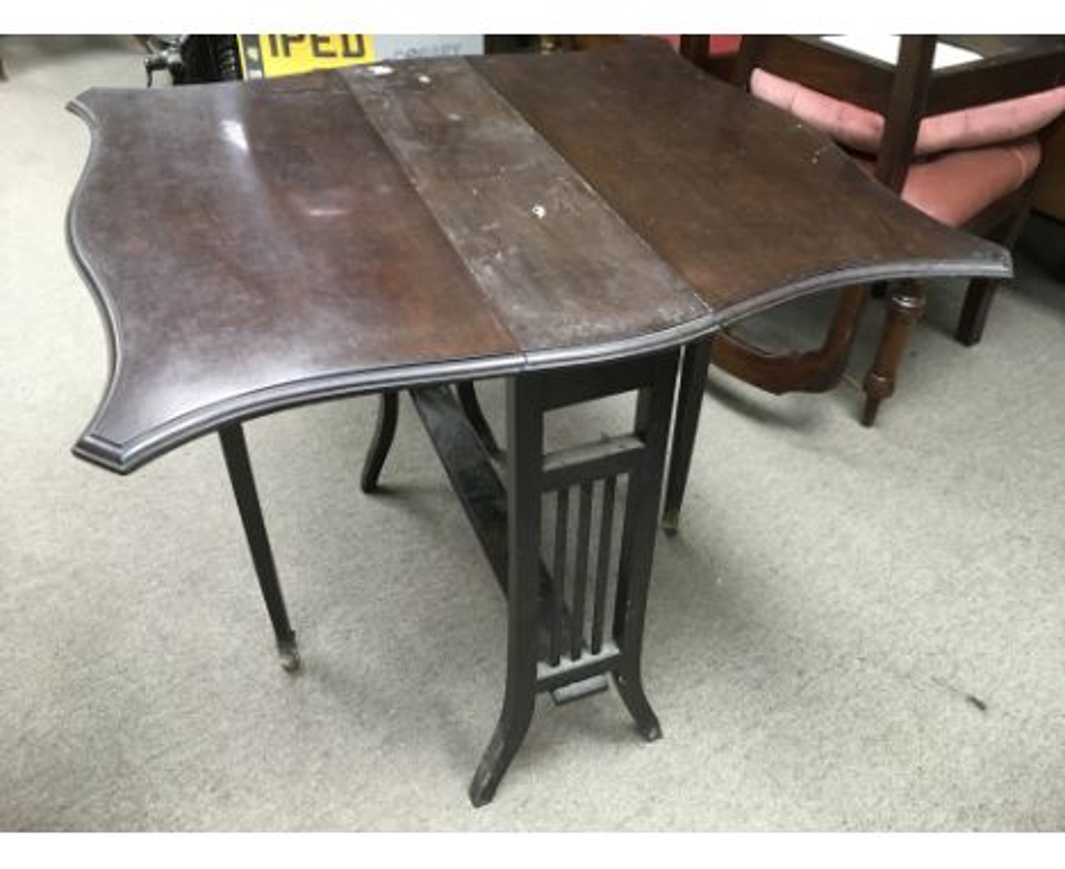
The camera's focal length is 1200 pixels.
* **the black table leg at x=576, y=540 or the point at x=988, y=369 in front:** The black table leg at x=576, y=540
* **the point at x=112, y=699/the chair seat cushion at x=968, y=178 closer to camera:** The point at x=112, y=699
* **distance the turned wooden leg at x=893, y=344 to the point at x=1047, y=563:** 44 cm
